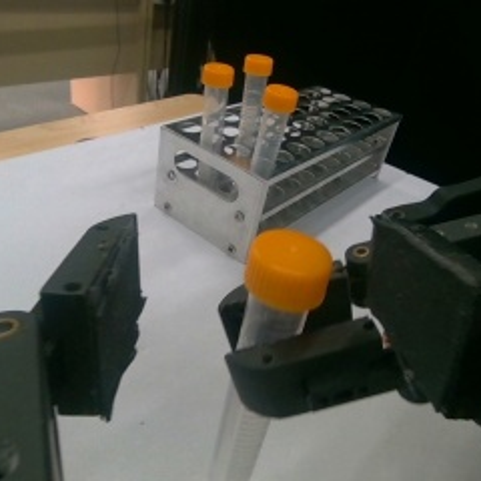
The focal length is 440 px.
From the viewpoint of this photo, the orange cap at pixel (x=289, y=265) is 0.10 metres away.
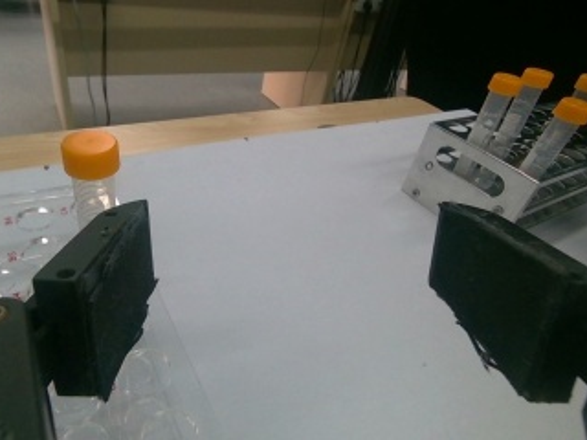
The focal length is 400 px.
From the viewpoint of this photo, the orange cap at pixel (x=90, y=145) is 0.15 metres away.
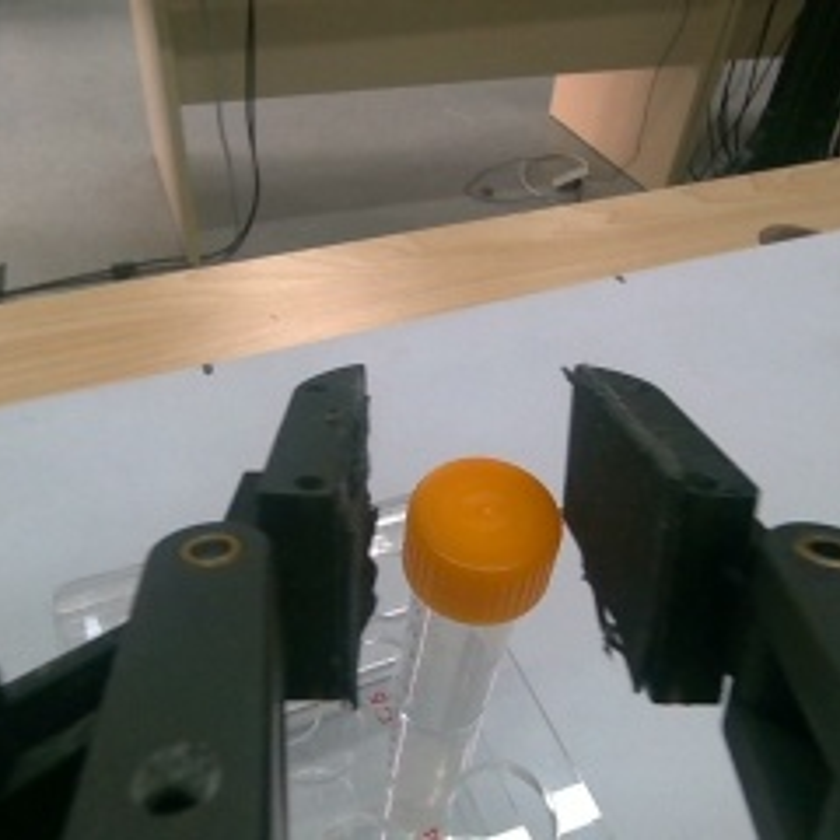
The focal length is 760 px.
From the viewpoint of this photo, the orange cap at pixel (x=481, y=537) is 0.09 metres away.
